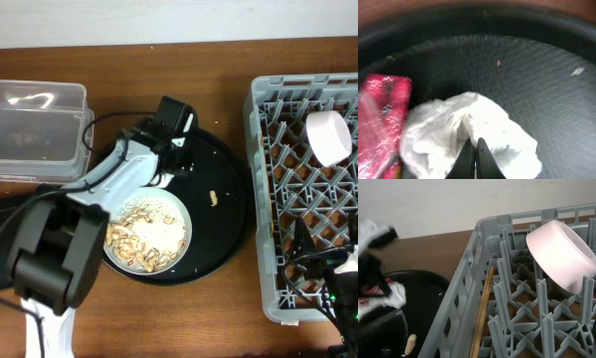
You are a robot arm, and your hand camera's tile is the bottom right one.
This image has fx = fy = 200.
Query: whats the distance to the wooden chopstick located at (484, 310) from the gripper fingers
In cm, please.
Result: 20.9 cm
